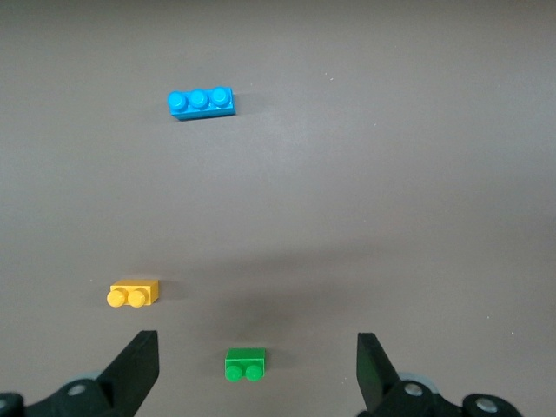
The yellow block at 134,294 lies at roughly fifty-one centimetres from the camera.
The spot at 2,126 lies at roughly fifty-three centimetres from the camera.
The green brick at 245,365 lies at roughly fifty-three centimetres from the camera.
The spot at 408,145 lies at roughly fifty-five centimetres from the camera.
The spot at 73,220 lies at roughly fifty-five centimetres from the camera.
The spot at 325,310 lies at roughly fifty-seven centimetres from the camera.
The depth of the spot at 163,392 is fifty-seven centimetres.
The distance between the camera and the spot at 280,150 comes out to fifty-five centimetres.
